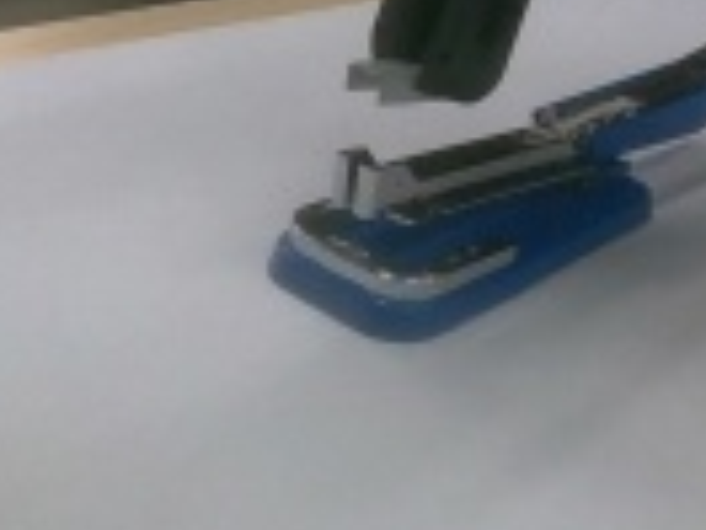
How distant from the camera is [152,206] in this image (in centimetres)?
36.5

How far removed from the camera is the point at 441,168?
1.083ft

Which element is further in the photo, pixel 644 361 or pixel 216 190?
pixel 216 190

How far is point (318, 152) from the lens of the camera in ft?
1.364

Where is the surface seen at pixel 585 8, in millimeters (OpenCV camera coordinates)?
(127, -140, 639)

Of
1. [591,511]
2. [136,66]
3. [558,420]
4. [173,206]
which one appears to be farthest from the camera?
[136,66]

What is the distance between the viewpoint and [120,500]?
0.794ft

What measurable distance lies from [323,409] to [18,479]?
2.84 inches

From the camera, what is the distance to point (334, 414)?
0.275 m

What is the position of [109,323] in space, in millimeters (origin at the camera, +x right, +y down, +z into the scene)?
(-64, 15, 302)

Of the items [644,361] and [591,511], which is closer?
[591,511]

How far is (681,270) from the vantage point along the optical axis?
0.360 meters

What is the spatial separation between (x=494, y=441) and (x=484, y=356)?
0.037 metres

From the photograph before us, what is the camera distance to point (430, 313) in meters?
0.307

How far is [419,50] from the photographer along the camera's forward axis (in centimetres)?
30.5

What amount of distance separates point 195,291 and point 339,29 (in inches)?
10.23

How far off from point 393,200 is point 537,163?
64 millimetres

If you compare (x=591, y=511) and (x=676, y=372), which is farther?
(x=676, y=372)

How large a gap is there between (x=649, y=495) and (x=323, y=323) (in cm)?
9.7

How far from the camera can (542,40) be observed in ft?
1.890

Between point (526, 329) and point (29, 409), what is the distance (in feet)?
0.440

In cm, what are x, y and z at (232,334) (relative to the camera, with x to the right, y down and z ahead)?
(-3.1, 1.8, 30.2)

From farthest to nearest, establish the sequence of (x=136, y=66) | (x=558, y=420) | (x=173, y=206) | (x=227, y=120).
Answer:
(x=136, y=66) → (x=227, y=120) → (x=173, y=206) → (x=558, y=420)
